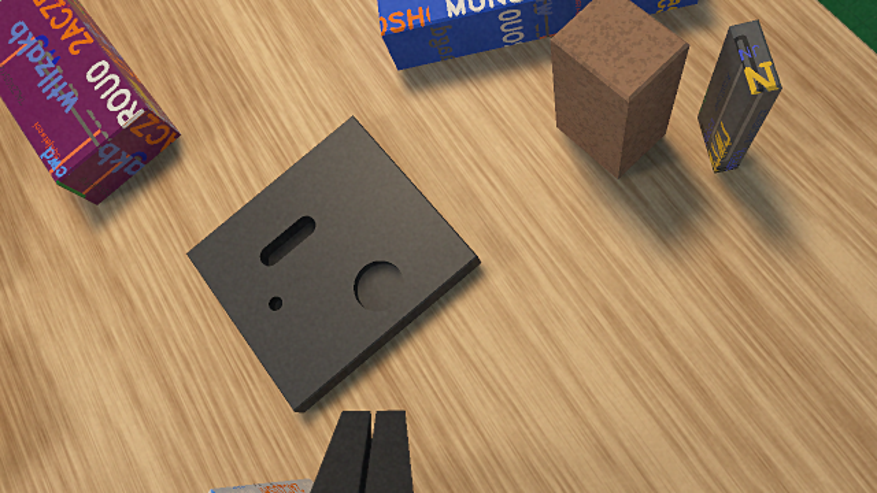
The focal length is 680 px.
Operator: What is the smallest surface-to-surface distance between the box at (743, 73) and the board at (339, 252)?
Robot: 75 mm
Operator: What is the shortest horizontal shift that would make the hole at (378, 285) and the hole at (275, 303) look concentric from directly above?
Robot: 34 mm
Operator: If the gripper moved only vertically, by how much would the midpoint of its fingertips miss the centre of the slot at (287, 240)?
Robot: 82 mm
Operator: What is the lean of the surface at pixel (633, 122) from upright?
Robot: 0°
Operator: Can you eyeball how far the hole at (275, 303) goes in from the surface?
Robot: 5 mm
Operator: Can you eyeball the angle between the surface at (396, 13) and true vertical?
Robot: 90°
